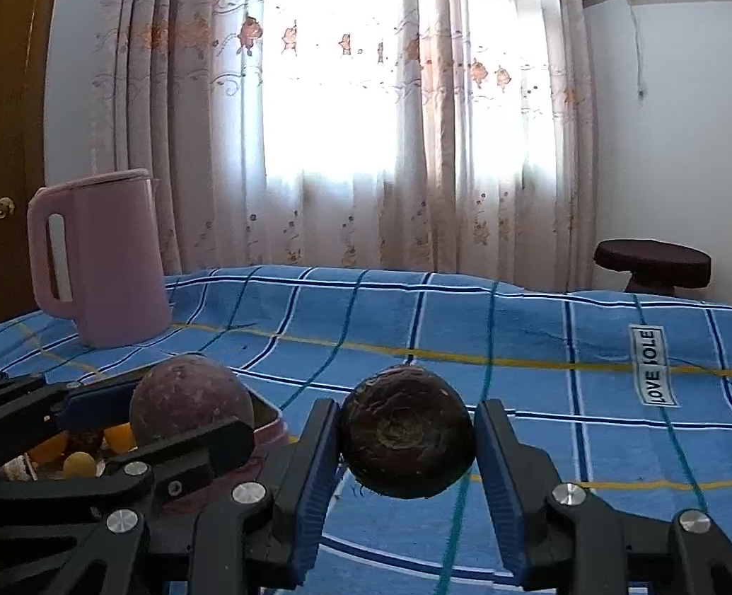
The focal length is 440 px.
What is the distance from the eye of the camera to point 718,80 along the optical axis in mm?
1499

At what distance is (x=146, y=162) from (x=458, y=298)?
904mm

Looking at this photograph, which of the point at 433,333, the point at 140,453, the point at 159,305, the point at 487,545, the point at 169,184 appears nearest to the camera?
the point at 140,453

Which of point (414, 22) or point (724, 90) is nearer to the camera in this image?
point (414, 22)

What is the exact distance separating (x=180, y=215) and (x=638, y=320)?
109.2 cm

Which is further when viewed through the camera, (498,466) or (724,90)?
(724,90)

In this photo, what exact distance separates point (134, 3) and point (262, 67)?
16.90 inches

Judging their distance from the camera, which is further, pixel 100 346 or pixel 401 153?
pixel 401 153

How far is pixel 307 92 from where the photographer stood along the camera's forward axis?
120.5 centimetres

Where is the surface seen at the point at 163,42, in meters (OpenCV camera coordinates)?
(-0.553, -0.668, 0.918)

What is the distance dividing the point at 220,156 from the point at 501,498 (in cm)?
117.6

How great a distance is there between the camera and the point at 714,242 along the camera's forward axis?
1.744m

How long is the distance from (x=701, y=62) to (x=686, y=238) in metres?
1.007

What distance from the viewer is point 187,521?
0.075 meters

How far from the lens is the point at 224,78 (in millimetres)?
1066

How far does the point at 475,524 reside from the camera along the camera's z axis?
208mm

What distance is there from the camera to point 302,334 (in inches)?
18.69

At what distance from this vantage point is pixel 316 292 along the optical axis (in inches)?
19.74

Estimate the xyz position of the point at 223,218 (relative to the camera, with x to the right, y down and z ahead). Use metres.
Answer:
(-0.394, -0.213, 1.134)

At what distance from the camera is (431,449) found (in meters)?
0.109

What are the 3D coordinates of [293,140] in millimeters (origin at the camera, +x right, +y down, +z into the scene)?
(-220, -464, 1221)

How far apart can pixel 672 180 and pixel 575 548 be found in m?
2.534

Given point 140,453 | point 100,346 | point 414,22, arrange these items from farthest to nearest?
point 414,22 > point 100,346 > point 140,453
